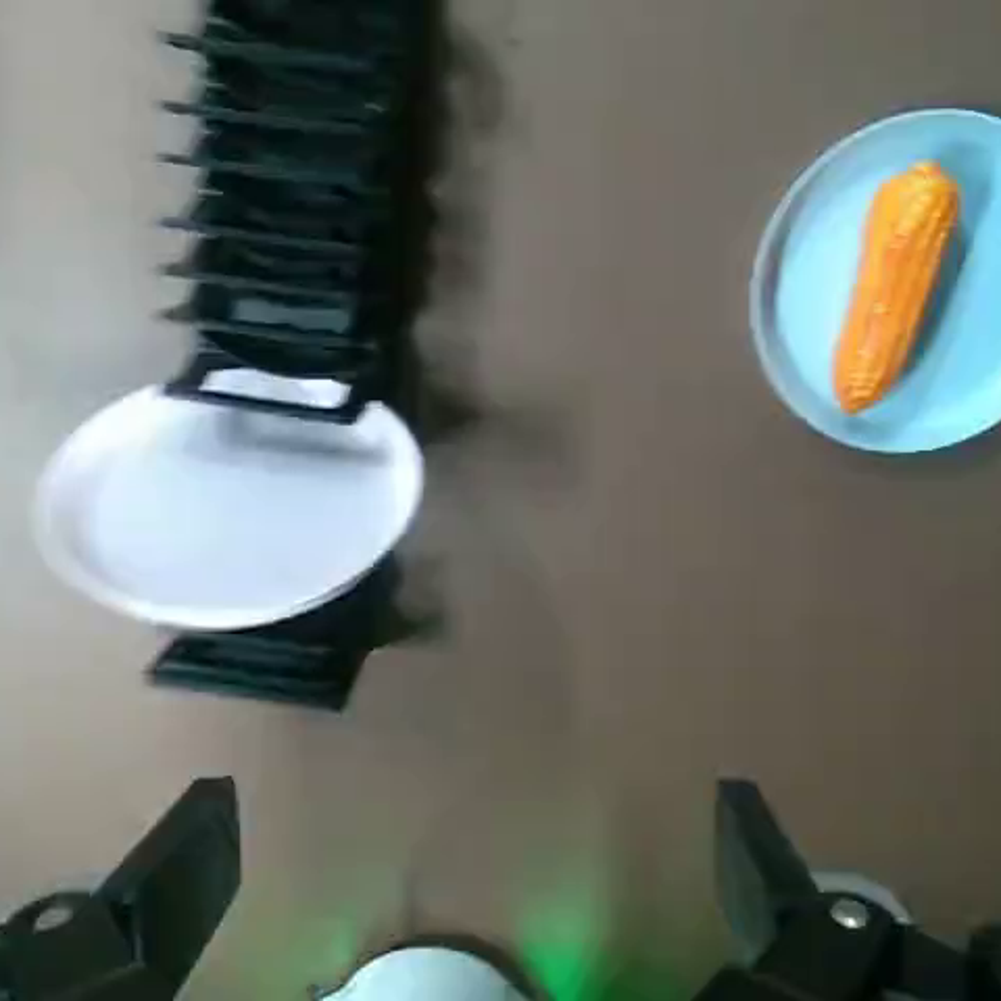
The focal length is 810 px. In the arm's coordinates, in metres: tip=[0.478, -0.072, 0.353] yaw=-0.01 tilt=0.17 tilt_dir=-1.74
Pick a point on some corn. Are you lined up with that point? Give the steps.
Corn: pixel (893, 282)
Spot straight below the gripper: (529, 429)
Offset right in the picture ~ 0.194 m
Offset up in the picture ~ 0.087 m
Picture right, in the arm's axes = (cos(yaw), sin(yaw)) = (cos(-0.01), sin(-0.01)) = (1.000, -0.010)
Picture up, in the arm's axes = (-sin(yaw), cos(yaw)) = (0.010, 1.000)
Move = offset right * picture right + offset up * picture up = 0.194 * (1.000, -0.010) + 0.087 * (0.010, 1.000) = (0.195, 0.085) m
New position = tip + move = (0.478, -0.072) + (0.195, 0.085) = (0.673, 0.013) m
Length of the move = sqrt(0.195**2 + 0.085**2) = 0.213 m
Lined up (within 0.02 m)? 0.213 >= 0.02, so no
